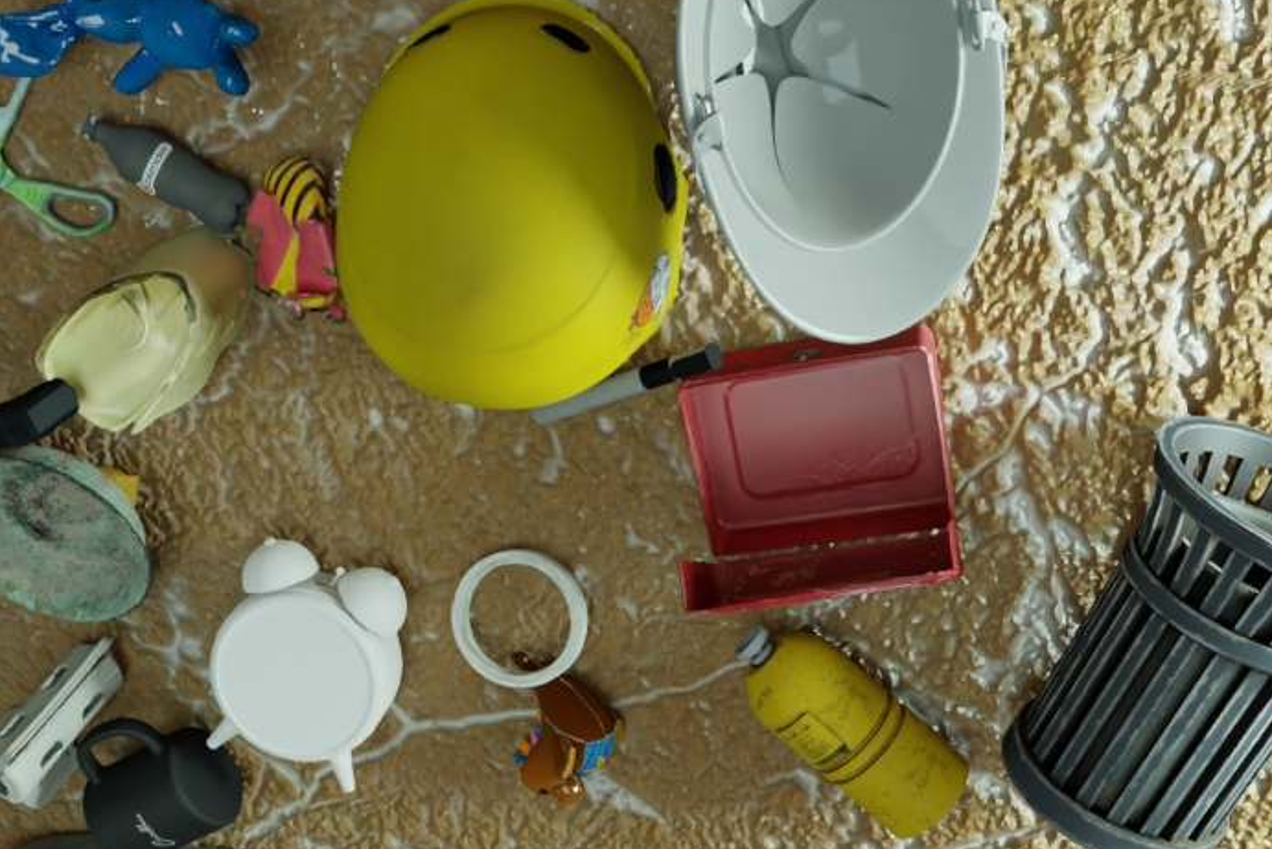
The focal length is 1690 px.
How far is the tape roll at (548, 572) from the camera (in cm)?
113.2
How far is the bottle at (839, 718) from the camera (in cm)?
109.8
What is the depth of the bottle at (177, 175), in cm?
104.4
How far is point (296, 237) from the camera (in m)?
1.017
